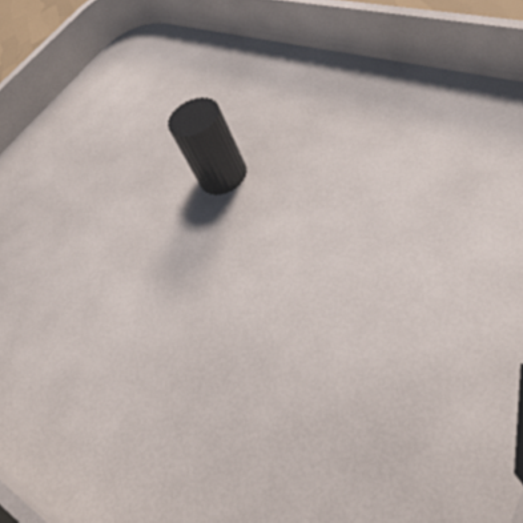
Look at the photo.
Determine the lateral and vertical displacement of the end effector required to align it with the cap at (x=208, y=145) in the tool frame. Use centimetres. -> Left 0.5 centimeters; up 3.5 centimeters
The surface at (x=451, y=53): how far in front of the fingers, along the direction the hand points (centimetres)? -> 12.7 centimeters
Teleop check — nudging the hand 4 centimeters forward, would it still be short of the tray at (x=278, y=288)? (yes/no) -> Yes
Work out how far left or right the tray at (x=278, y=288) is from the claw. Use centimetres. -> Right 1.5 centimeters
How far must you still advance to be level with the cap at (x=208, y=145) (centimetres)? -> 11.0 centimeters
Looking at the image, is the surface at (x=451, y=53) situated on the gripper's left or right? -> Right
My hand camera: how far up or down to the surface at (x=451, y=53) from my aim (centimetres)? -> Up 6.4 centimeters
